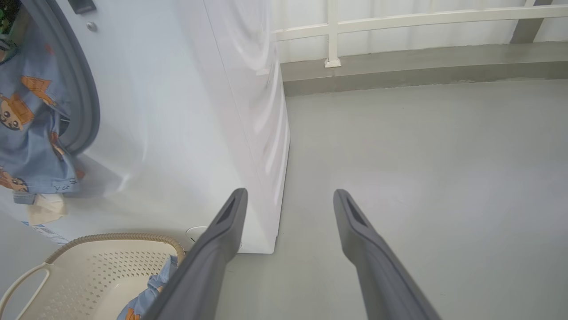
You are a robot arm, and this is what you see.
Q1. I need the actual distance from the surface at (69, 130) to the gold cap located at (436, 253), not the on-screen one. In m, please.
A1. There isn't a gold cap in this view.

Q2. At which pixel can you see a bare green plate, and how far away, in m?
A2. This image doesn't seem to have a bare green plate in it.

